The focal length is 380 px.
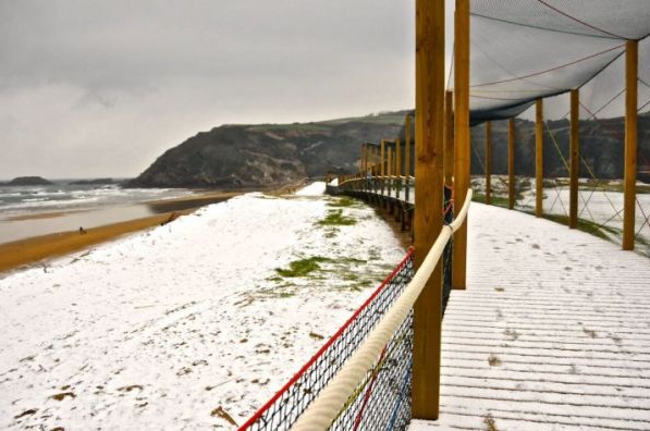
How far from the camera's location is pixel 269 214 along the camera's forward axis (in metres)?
18.6

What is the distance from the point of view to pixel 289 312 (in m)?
6.43

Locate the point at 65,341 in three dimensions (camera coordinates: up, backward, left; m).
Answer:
(-2.11, -6.40, 4.33)

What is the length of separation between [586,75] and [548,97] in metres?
2.52

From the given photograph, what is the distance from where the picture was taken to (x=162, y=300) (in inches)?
315

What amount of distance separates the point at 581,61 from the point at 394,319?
9.16m

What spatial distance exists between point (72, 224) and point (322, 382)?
91.7 ft

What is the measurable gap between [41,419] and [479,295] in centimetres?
562

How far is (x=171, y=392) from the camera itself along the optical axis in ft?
14.7

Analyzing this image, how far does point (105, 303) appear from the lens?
321 inches

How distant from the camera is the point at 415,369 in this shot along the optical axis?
8.99 feet

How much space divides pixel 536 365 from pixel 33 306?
9728mm

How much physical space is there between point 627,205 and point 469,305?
482 centimetres

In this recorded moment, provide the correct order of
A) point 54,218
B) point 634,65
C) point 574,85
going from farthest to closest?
point 54,218
point 574,85
point 634,65

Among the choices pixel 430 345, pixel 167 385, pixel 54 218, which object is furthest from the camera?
pixel 54 218

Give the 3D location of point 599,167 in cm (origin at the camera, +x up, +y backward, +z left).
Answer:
(602, -4724, -3427)

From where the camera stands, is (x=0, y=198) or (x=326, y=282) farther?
(x=0, y=198)

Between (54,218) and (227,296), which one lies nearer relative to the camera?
(227,296)

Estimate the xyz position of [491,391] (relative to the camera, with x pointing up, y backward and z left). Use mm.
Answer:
(-1452, -3095, -1377)

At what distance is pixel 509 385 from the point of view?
3151mm

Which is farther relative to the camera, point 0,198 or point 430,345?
point 0,198

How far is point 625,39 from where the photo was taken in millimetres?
6956

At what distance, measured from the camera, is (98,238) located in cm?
1924
